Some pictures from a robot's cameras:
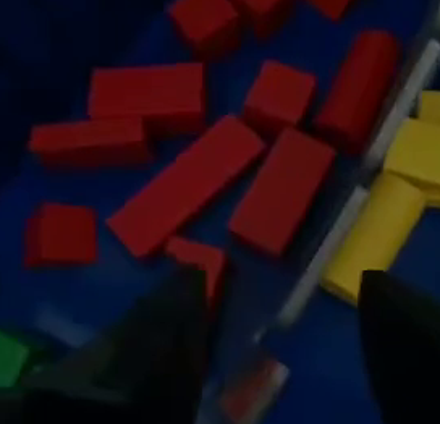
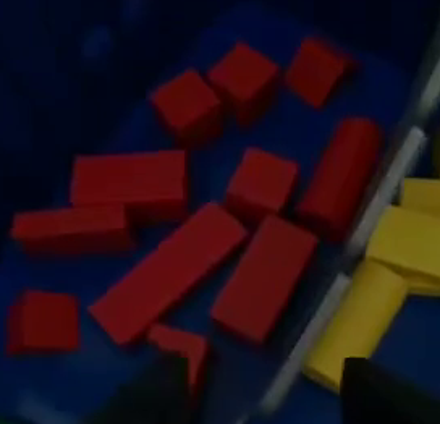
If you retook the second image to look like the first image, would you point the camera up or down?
down

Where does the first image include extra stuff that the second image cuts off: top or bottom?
bottom

